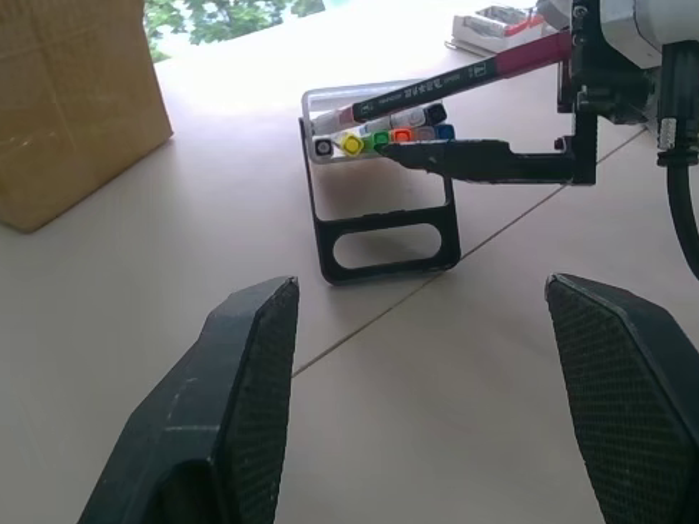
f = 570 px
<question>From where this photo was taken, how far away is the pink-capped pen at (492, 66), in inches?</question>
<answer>9.0in</answer>
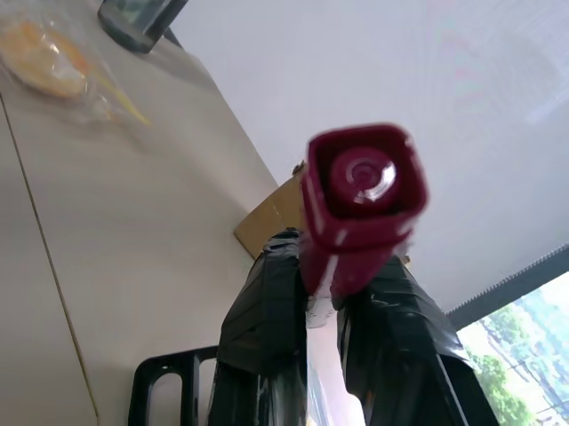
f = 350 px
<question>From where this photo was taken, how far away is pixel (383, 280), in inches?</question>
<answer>2.6in</answer>
